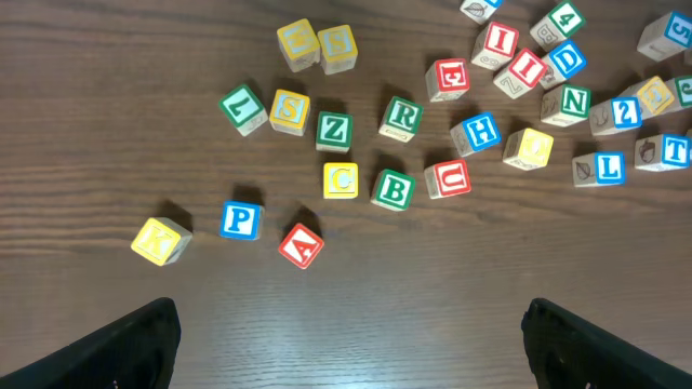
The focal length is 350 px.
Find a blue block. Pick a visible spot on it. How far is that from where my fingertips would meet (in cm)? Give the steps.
Where the fingertips would meet: at (344, 319), depth ≈ 9.5 cm
Blue block: at (241, 217), depth ≈ 29.8 cm
Ahead = object depth − fingertip depth = 29.8 − 9.5 = 20.3 cm
Right of the fingertips ≈ -8.9 cm
Down from the fingertips ≈ -1.5 cm
Straight-line distance = √(ahead² + right² + down²) = √(20.3² + (-8.9)² + (-1.5)²) = 22.2 cm
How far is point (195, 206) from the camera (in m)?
0.32
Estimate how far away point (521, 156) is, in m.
0.33
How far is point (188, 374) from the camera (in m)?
0.31
